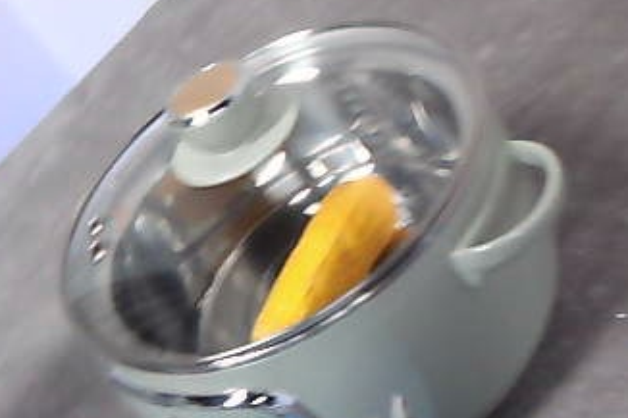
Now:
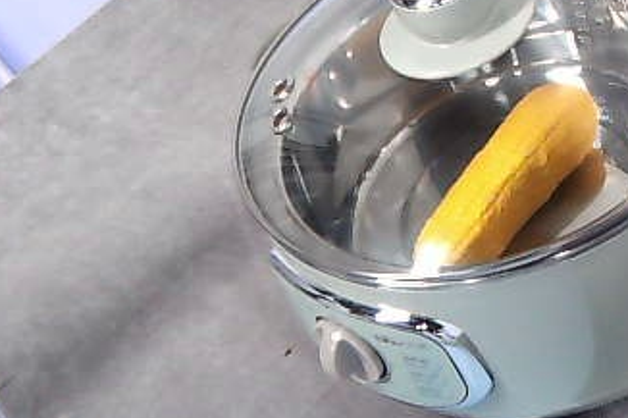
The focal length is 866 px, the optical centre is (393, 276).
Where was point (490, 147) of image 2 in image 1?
[304, 241]
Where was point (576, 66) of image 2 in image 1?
[370, 165]
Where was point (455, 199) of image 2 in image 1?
[280, 291]
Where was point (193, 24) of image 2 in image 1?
[38, 209]
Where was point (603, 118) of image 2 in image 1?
[400, 200]
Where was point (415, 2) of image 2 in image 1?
[191, 121]
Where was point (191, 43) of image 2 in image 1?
[38, 226]
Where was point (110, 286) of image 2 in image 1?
out of view
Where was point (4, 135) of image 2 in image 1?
out of view
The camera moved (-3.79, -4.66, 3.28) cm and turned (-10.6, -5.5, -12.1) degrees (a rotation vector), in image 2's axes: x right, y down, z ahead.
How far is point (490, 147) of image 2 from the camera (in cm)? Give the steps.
Match in image 1: (304, 241)
Lens distortion: small
With the camera's turn undone = (304, 241) rotated by (10.6, 5.5, 12.1) degrees = (412, 69)
Disparity in x = 412 − 490 = -78 px
Pixels from centre = 412 − 393 = 19 px
Depth = (focal length × move right − pixels from centre × move ahead) / disparity = (866 × (-3.79) − 19 × 3.28) / (-78) = (-3282.14 − 62.32) / (-78) = -3344.46 / (-78) = 42.9 cm
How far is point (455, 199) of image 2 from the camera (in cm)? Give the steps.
Match in image 1: (280, 291)
Lens distortion: small
With the camera's turn undone = (280, 291) rotated by (10.6, 5.5, 12.1) degrees = (379, 115)
Disparity in y = 115 − 199 = -84 px
Pixels from centre = 115 − 276 = -161 px
Depth = (focal length × move down − pixels from centre × move ahead) / disparity = (866 × (-4.66) − (-161) × 3.28) / (-84) = (-4035.56 − (-528.08)) / (-84) = -3507.48 / (-84) = 41.8 cm
